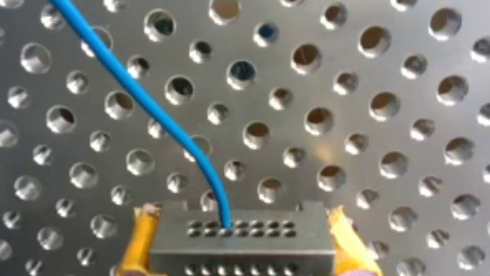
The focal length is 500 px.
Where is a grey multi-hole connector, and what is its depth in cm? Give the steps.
Pixel: (276, 246)
Edge pixels: (153, 241), (331, 241)
Span in pixels = 331 - 153 = 178 px
True span ~ 4.0 cm
Distance from the camera = focal length * true span / span in pixels = 500 * 4.0 / 178 = 11.2 cm
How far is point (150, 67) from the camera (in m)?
0.154
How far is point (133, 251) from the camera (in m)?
0.117
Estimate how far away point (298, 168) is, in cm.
16.4
